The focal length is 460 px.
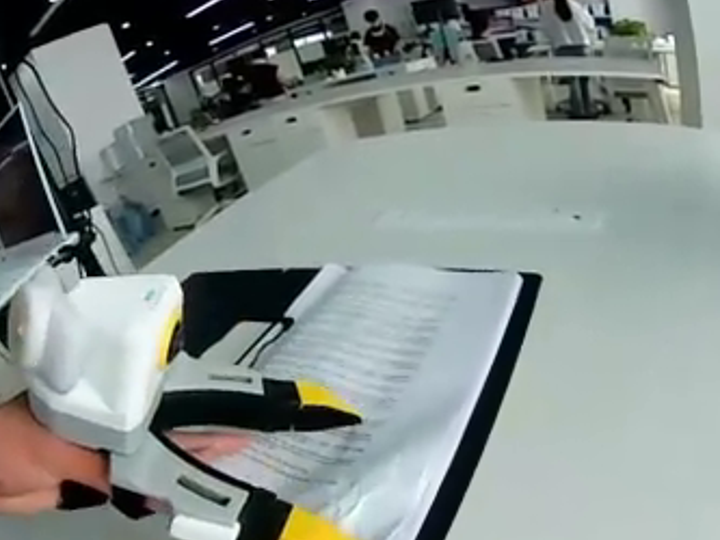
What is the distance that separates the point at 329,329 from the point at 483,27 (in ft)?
15.10

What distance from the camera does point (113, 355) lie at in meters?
0.16

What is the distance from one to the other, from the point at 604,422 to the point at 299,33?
6.04 meters

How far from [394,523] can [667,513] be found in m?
0.15

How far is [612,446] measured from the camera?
224mm

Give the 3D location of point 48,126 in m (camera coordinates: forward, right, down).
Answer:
(3.638, -2.982, -1.631)

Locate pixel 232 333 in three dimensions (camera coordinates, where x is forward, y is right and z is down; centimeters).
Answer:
(45.4, -13.1, 6.3)

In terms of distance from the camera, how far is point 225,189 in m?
3.48

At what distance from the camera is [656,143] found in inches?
28.19

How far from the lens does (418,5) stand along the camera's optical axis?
17.327 ft

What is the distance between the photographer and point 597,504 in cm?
19.4

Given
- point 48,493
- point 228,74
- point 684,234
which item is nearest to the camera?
point 48,493

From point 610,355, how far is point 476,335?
4.12 inches

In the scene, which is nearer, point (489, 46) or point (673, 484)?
point (673, 484)

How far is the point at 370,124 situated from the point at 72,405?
3347 mm

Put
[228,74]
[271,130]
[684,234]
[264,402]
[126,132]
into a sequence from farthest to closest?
[228,74], [126,132], [271,130], [684,234], [264,402]

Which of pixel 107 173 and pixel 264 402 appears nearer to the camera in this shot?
pixel 264 402

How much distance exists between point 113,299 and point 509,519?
0.22 meters

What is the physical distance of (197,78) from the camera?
5.08 meters

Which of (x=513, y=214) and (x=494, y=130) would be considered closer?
(x=513, y=214)

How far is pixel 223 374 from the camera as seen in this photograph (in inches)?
10.08

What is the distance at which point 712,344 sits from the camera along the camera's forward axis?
267 mm

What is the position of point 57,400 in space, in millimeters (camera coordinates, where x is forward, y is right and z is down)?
(157, -128, 49)
